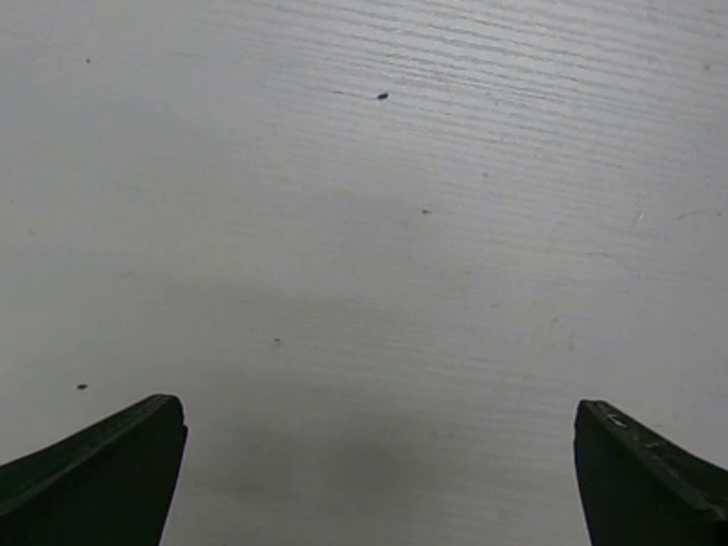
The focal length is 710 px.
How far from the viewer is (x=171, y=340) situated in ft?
0.88

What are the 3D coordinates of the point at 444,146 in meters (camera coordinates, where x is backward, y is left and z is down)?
(-0.264, -0.030, -0.046)

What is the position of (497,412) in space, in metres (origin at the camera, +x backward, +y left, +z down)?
(-0.269, -0.052, 0.054)

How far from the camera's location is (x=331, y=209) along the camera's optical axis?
26.6 centimetres

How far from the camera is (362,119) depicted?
0.865 ft

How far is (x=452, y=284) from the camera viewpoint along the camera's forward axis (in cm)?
26.7

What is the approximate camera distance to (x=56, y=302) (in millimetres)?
269

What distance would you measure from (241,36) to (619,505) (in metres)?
0.21

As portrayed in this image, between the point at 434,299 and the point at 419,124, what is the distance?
0.211ft

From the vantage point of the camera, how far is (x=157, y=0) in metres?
0.26

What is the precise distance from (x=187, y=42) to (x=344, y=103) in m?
0.06

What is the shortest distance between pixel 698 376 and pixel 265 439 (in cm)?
17.1

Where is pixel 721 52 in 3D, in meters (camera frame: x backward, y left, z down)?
(-0.259, -0.132, -0.081)

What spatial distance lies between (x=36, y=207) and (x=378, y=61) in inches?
5.35

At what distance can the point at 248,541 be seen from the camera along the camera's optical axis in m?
0.27

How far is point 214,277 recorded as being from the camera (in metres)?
0.27

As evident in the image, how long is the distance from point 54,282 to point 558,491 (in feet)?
0.69

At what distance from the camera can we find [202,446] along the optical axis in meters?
0.27
